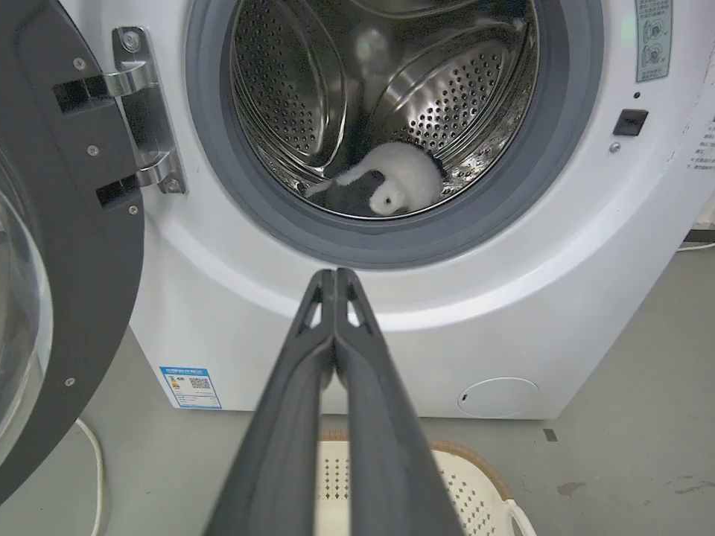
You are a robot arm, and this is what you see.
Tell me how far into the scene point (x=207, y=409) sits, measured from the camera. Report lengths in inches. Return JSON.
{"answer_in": 22.6}
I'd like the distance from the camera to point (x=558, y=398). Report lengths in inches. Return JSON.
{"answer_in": 21.3}
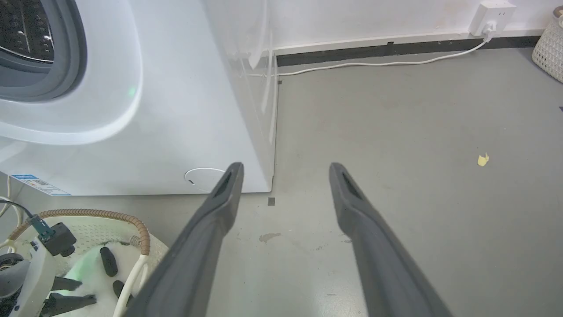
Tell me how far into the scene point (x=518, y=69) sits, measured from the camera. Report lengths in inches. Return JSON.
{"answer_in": 25.1}
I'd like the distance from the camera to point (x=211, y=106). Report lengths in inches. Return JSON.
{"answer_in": 10.8}
